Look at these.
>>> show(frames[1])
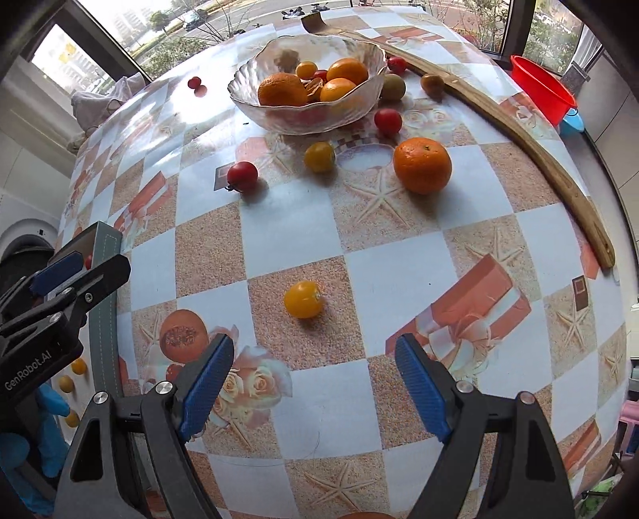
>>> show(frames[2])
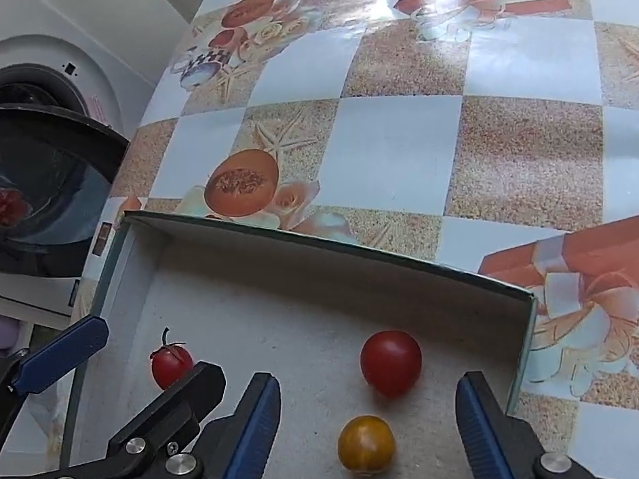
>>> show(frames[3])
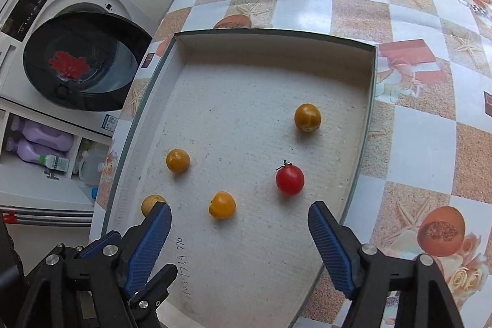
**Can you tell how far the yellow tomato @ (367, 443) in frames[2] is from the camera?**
Somewhere near 13.7 centimeters.

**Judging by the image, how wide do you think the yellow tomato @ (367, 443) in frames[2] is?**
Maybe 2.0 centimeters.

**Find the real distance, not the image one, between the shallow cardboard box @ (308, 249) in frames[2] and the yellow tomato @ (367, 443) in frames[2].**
Approximately 7.6 centimeters.

